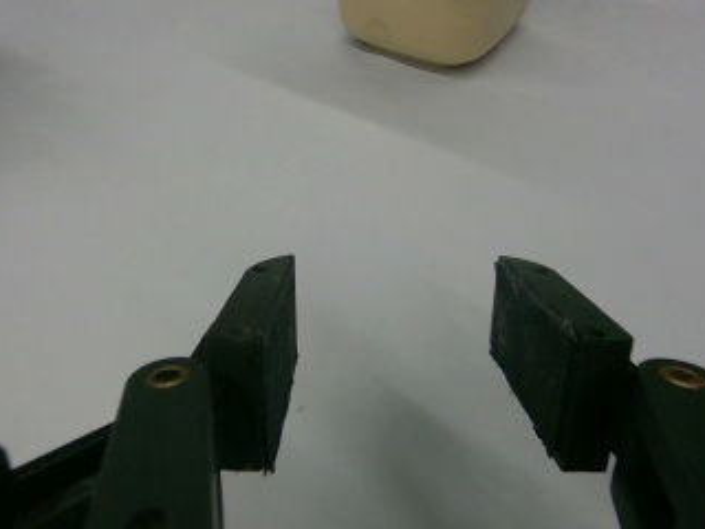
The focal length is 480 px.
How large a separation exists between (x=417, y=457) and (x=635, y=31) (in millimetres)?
254

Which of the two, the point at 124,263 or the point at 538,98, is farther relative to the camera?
the point at 538,98

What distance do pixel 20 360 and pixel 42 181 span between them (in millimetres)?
84

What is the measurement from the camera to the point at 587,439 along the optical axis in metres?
0.073

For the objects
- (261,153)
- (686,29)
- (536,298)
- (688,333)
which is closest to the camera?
(536,298)

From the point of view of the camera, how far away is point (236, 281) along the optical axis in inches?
6.16

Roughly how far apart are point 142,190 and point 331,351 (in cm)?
10.4

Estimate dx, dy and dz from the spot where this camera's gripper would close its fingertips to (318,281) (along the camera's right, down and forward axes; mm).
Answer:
(-21, -1, 43)

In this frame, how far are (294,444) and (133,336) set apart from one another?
0.199 ft

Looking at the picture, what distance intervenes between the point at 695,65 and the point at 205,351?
10.53 inches

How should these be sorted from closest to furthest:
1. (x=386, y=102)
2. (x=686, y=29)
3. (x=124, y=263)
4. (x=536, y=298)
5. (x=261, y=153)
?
(x=536, y=298), (x=124, y=263), (x=261, y=153), (x=386, y=102), (x=686, y=29)

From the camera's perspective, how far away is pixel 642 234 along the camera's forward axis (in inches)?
6.39

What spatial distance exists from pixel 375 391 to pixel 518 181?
0.330 feet

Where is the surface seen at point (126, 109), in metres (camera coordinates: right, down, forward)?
(-0.105, -0.072, 0.222)

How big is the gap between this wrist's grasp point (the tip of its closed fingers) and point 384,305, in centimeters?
3.7

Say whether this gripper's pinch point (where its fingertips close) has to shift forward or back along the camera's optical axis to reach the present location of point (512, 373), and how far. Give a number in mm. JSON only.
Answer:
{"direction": "back", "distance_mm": 22}

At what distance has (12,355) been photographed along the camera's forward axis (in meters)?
0.142

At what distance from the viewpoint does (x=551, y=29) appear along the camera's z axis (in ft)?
0.839

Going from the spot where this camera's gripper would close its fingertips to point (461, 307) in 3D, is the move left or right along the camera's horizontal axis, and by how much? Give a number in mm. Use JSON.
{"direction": "right", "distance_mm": 24}

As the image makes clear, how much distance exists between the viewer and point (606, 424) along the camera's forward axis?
0.072 metres

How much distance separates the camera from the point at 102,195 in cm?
18.6

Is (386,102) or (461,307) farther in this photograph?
(386,102)

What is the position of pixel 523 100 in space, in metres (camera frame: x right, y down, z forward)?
(0.077, -0.074, 0.215)

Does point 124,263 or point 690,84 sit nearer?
point 124,263

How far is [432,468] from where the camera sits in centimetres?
11.7

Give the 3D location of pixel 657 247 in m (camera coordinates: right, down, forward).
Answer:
(0.102, -0.006, 0.158)

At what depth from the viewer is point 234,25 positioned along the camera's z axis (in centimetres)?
27.3
